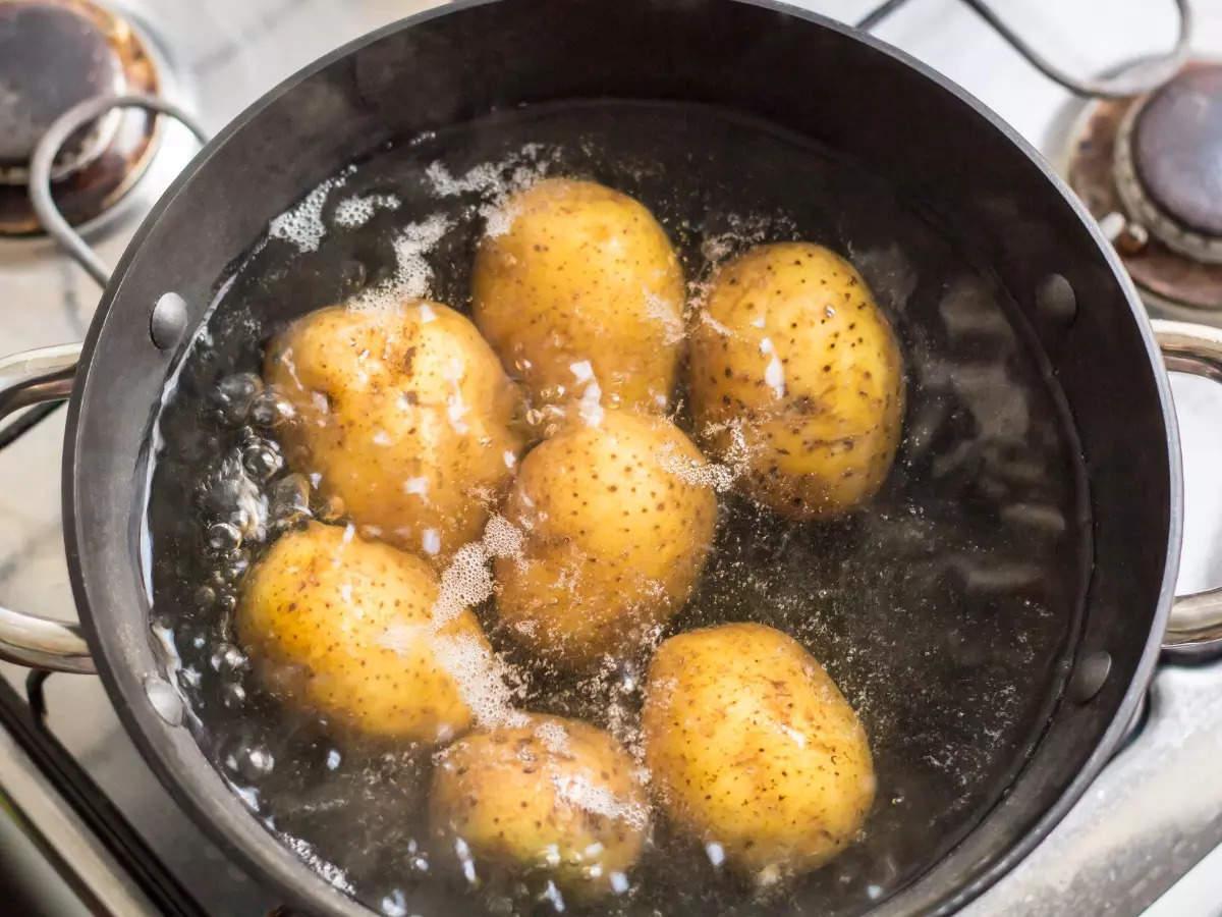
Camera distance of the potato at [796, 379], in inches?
15.8 inches.
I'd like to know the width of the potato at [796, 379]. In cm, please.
5.1 centimeters.
